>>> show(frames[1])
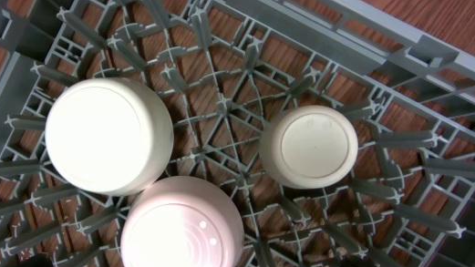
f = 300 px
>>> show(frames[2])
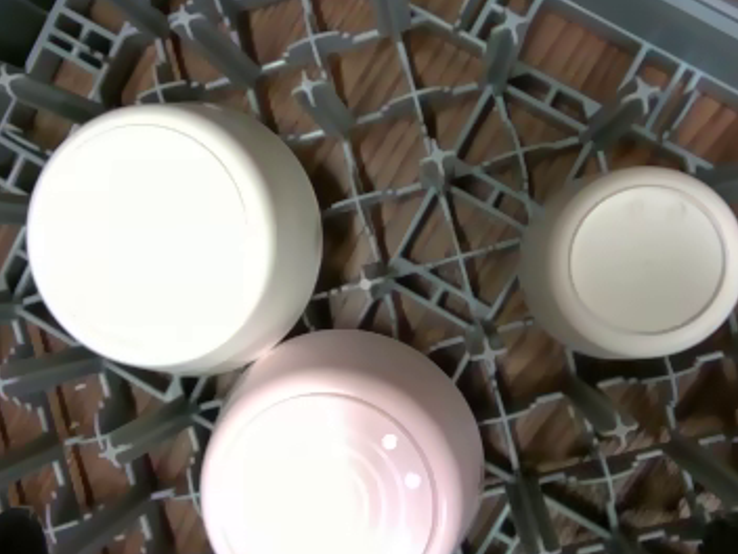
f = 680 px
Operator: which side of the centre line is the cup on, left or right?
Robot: Left.
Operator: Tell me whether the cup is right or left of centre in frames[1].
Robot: Right.
